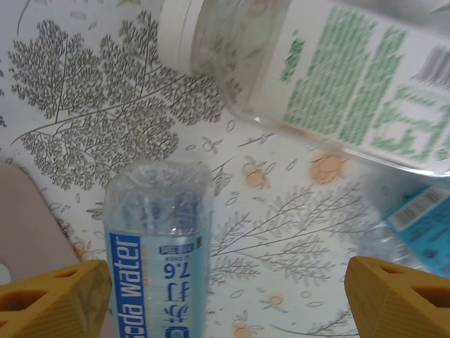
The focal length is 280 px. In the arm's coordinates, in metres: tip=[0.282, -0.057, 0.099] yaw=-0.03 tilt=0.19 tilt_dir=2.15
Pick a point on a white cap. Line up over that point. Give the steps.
White cap: pixel (178, 17)
Spot straight below the gripper: (242, 183)
Error right in the picture ≈ -0.024 m
Error up in the picture ≈ 0.088 m
Picture right, in the arm's axes = (cos(yaw), sin(yaw)) = (cos(-0.03), sin(-0.03)) = (1.000, -0.030)
Picture up, in the arm's axes = (-sin(yaw), cos(yaw)) = (0.030, 1.000)
Move = error right × picture right + error up × picture up = -0.024 × (1.000, -0.030) + 0.088 × (0.030, 1.000) = (-0.021, 0.089) m
New position = tip + move = (0.282, -0.057) + (-0.021, 0.089) = (0.261, 0.032) m
Distance to move = √((-0.021)² + 0.089²) = 0.091 m
Lined up before the move (within 0.02 m)? 0.091 ≥ 0.02, so no
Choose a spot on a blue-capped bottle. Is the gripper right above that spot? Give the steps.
Blue-capped bottle: pixel (157, 209)
Spot straight below the gripper: (242, 183)
Error right in the picture ≈ -0.041 m
Error up in the picture ≈ 0.001 m
Picture right, in the arm's axes = (cos(yaw), sin(yaw)) = (cos(-0.03), sin(-0.03)) = (1.000, -0.030)
Picture up, in the arm's axes = (-sin(yaw), cos(yaw)) = (0.030, 1.000)
Move = error right × picture right + error up × picture up = -0.041 × (1.000, -0.030) + 0.001 × (0.030, 1.000) = (-0.041, 0.002) m
New position = tip + move = (0.282, -0.057) + (-0.041, 0.002) = (0.241, -0.055) m
Distance to move = √((-0.041)² + 0.002²) = 0.041 m
Lined up (within 0.02 m)? 0.041 ≥ 0.02, so no
